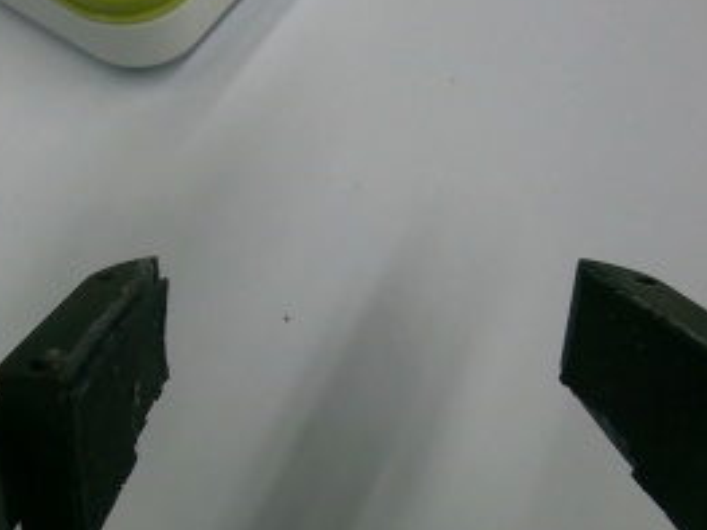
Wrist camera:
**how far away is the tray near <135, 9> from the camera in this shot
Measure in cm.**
15.3 cm or so.

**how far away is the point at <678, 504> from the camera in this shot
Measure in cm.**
7.6 cm or so.

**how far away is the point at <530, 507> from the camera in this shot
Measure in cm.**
15.7 cm or so.

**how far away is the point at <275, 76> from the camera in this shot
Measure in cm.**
19.1 cm or so.

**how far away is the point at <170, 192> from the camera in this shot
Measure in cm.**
17.1 cm or so.

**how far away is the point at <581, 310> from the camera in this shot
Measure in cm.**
9.4 cm or so.

